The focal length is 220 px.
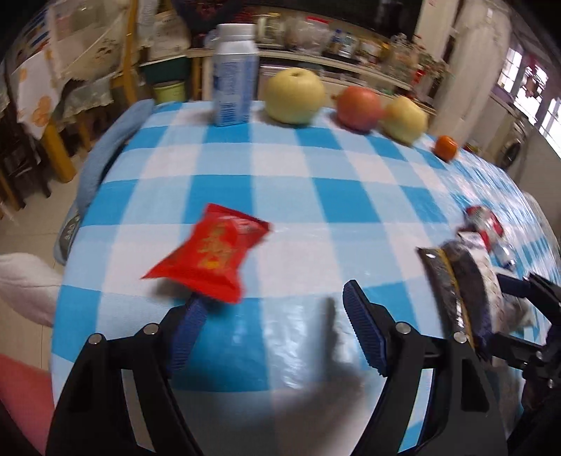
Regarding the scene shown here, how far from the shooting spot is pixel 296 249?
0.484 ft

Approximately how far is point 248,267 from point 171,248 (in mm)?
55

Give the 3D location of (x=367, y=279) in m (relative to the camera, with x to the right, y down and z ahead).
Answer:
(0.064, 0.035, 0.140)

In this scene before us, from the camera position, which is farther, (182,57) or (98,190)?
(182,57)

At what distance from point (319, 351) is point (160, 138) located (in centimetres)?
26.9

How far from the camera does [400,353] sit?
0.187ft

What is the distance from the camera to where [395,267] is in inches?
5.85

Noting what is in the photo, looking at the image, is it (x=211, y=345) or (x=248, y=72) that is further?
(x=248, y=72)

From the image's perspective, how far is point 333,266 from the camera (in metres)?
0.143

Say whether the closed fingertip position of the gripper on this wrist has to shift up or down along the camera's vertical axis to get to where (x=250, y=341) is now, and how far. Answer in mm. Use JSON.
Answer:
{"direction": "down", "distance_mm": 28}

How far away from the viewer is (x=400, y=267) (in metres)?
0.149

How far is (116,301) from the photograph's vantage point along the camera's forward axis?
10.4 centimetres

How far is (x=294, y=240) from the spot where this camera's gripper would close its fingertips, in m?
0.037

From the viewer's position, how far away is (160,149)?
0.202 metres

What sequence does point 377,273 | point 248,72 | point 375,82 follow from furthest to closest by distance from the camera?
point 375,82 → point 248,72 → point 377,273

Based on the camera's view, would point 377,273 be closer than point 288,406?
No

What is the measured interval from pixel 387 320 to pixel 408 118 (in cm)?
31.6

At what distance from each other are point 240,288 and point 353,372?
84 mm

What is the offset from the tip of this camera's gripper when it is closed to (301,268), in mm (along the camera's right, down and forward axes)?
(16, -9, 9)

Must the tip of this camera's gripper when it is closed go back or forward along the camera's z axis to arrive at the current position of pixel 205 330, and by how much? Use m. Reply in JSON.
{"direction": "back", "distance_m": 0.024}

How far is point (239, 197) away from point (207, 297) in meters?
0.090

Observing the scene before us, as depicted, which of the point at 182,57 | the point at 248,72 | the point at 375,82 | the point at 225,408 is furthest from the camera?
the point at 375,82

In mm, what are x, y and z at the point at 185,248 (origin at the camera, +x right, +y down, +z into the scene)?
(-47, 10, 103)

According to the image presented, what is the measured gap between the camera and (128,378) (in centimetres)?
7.8

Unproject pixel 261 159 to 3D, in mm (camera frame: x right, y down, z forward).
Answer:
(-16, -69, 205)

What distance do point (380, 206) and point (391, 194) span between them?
30 millimetres

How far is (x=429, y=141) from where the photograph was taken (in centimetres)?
34.4
